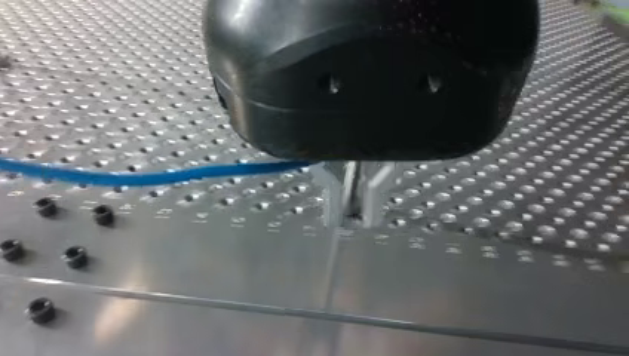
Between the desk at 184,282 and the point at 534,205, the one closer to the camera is the desk at 184,282.
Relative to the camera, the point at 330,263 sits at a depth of 23.0 cm.
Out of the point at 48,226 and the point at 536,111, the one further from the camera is the point at 536,111.
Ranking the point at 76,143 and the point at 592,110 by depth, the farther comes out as the point at 592,110.
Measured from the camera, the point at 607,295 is 23.4 cm away.
